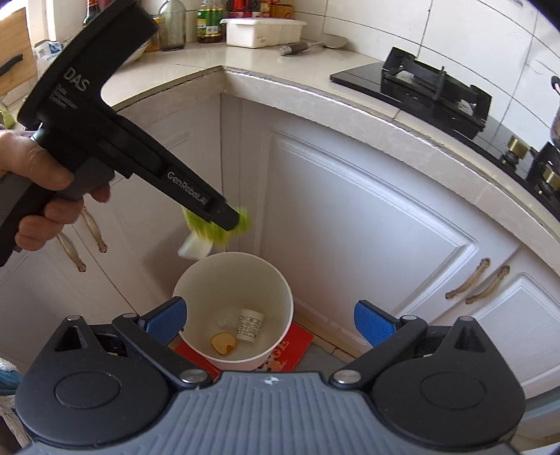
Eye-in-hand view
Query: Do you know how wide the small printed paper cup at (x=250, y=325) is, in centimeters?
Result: 6.0 centimeters or so.
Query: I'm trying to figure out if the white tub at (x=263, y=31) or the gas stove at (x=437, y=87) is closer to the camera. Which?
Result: The gas stove is nearer the lens.
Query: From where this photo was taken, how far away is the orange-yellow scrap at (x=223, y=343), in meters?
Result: The orange-yellow scrap at (x=223, y=343) sits about 0.647 meters away.
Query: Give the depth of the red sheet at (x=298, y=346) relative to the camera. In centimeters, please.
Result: Roughly 73.0 centimeters.
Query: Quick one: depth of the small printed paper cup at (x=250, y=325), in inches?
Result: About 26.7 inches from the camera.
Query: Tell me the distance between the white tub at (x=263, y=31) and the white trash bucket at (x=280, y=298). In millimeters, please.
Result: roughly 623 millimeters
